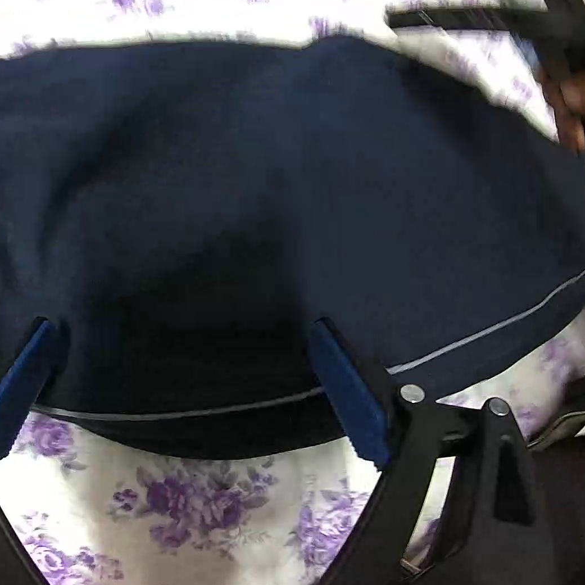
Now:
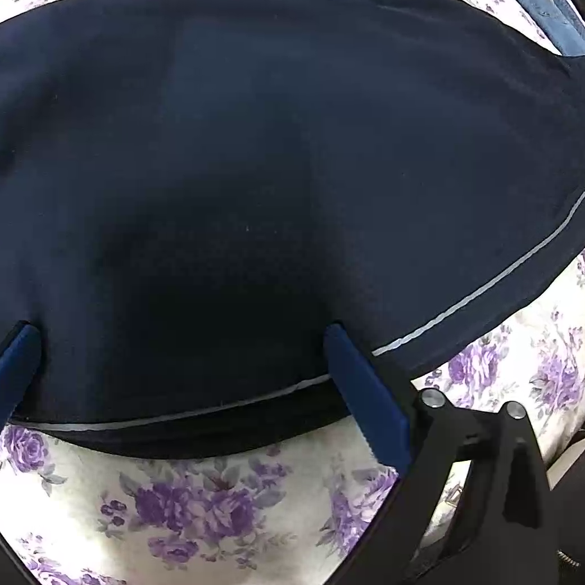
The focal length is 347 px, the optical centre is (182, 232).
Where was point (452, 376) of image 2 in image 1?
hidden
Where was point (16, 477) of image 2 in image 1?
[35, 460]
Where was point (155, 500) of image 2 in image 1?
[164, 492]
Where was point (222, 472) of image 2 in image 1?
[225, 475]
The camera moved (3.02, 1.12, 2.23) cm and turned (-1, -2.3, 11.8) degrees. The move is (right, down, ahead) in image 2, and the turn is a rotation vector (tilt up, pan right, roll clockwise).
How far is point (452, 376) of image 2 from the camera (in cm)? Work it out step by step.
Match in image 1: hidden, so can't triangulate
Depth by eye ≈ 11.2 cm
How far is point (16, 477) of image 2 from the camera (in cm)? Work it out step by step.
Match in image 1: (35, 460)
Lens distortion: too large to triangulate
Depth by eye ≈ 10.6 cm
